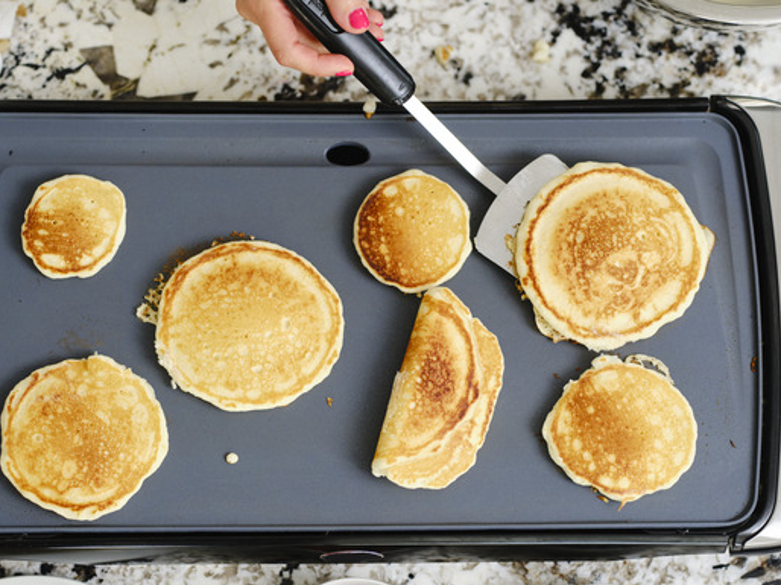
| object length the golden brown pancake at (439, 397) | 11.5 cm |
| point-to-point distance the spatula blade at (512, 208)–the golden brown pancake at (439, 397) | 12.9 cm |
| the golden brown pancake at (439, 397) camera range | 66.6 cm |
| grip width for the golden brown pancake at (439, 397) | 6.2 cm |
